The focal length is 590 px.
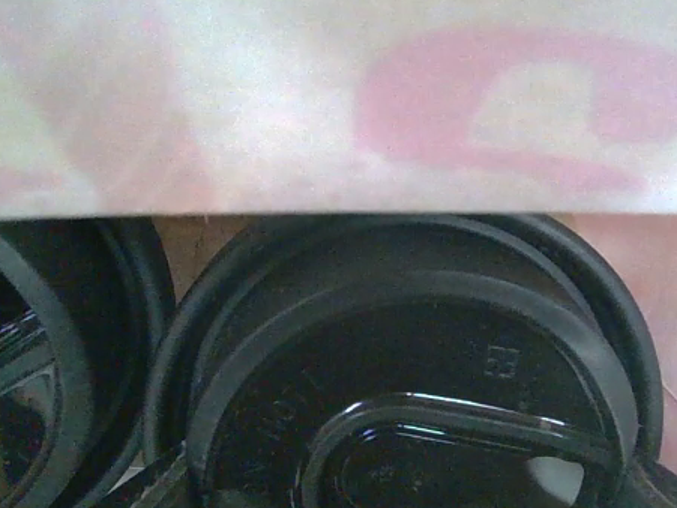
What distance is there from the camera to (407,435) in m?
0.087

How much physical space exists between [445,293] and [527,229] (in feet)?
0.080

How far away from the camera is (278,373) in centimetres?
8.5

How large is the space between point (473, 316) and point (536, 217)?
2.5cm

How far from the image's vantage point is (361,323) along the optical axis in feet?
0.275

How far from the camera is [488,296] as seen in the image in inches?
3.29

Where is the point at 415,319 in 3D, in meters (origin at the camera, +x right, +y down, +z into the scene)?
(0.011, 0.009, 0.084)

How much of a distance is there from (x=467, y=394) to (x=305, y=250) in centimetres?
3.5

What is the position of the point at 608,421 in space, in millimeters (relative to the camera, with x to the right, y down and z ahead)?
(41, 25, 85)

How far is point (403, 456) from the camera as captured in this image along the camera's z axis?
0.088 meters

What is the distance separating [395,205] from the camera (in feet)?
0.311

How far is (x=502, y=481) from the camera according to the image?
0.289 feet

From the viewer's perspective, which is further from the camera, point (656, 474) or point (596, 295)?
point (596, 295)

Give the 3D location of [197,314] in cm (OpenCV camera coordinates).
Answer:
(-2.4, 1.0, 10.1)

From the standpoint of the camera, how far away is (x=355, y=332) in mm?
84

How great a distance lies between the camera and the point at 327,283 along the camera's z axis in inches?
3.37

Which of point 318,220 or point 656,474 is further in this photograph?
point 318,220

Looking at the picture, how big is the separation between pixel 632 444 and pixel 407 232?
0.048m
